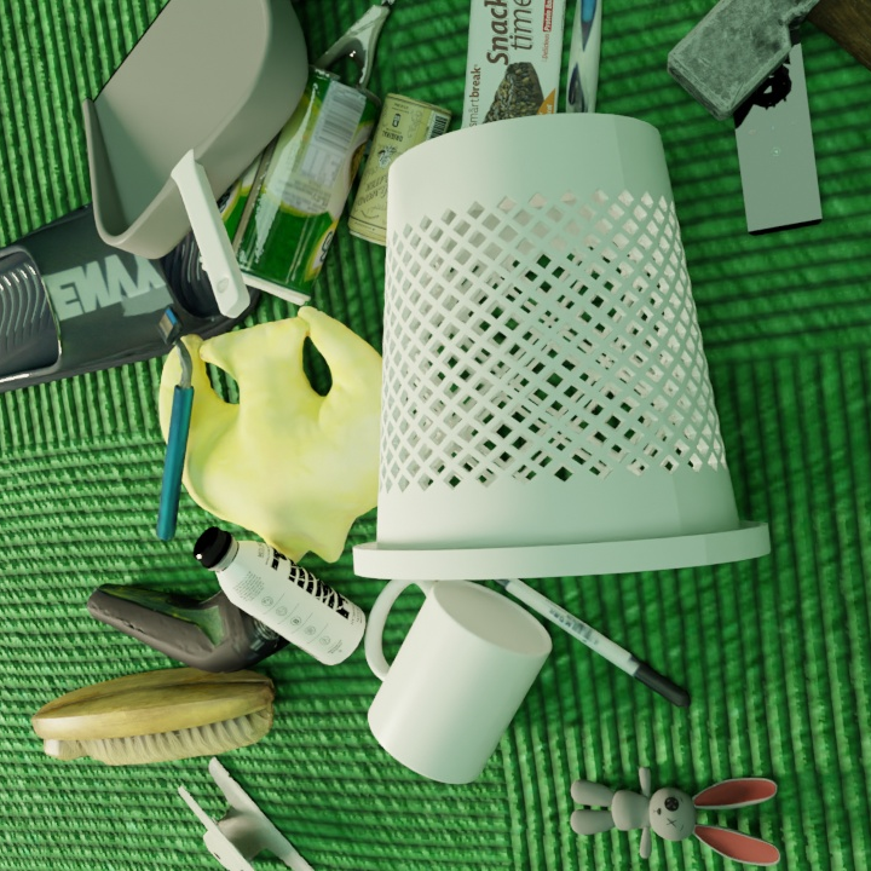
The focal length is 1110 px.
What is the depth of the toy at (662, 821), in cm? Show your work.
Opposite edges: (572, 783), (774, 796)
Actual size across the view ≈ 11.4 cm
Apparent size = √((774 - 572)² + (796 - 783)²) = 202 px
Distance from the camera = focal length · actual size / apparent size = 1110 · 11.4 / 202 = 62.6 cm
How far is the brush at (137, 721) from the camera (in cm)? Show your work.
Opposite edges: (32, 728), (274, 698)
Actual size across the view ≈ 16.3 cm
Apparent size = √((274 - 32)² + (728 - 698)²) = 244 px
Distance from the camera = focal length · actual size / apparent size = 1110 · 16.3 / 244 = 74.2 cm
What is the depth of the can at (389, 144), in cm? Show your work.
Opposite edges: (420, 101), (376, 244)
Actual size across the view ≈ 8.5 cm
Apparent size = √((420 - 376)² + (244 - 101)²) = 150 px
Distance from the camera = focal length · actual size / apparent size = 1110 · 8.5 / 150 = 62.9 cm
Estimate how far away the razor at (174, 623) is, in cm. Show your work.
Opposite edges: (97, 619), (277, 633)
Actual size across the view ≈ 11.8 cm
Apparent size = √((277 - 97)² + (633 - 619)²) = 181 px
Distance from the camera = focal length · actual size / apparent size = 1110 · 11.8 / 181 = 72.4 cm
